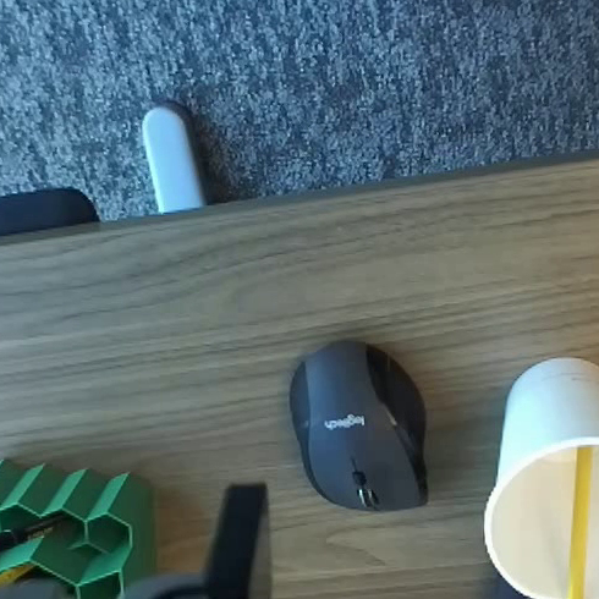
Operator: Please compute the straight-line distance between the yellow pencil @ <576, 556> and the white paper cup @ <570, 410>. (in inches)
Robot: Approx. 2.7 inches.
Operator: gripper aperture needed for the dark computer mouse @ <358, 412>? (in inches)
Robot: Approx. 2.7 inches.
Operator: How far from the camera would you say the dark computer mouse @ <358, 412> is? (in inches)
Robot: Approx. 17.8 inches.
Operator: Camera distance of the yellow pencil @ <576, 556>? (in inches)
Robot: Approx. 16.3 inches.
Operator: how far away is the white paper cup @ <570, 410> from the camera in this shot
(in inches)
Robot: Approx. 16.0 inches.
